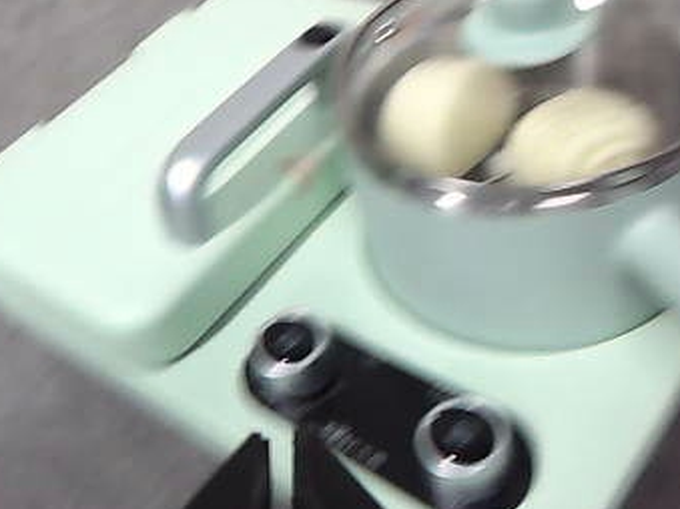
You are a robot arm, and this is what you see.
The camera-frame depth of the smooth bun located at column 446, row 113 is 391 millimetres.
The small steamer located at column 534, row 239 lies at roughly 332 millimetres from the camera.
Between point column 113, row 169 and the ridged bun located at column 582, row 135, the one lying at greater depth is point column 113, row 169.
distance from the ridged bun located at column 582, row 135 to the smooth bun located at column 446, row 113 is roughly 57 millimetres
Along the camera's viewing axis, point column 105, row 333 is 400 millimetres out.
